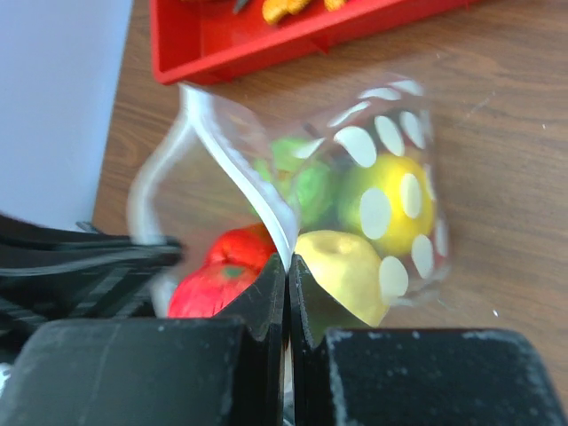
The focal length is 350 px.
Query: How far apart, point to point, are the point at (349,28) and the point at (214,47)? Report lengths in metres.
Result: Approx. 0.223 m
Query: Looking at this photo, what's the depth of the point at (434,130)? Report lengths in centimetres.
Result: Approx. 35.1 cm
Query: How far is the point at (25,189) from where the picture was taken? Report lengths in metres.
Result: Approx. 0.590 m
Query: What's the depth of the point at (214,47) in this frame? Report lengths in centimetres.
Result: Approx. 49.3 cm
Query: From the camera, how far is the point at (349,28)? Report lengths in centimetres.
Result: Approx. 35.6 cm
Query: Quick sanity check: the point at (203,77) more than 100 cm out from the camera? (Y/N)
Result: N
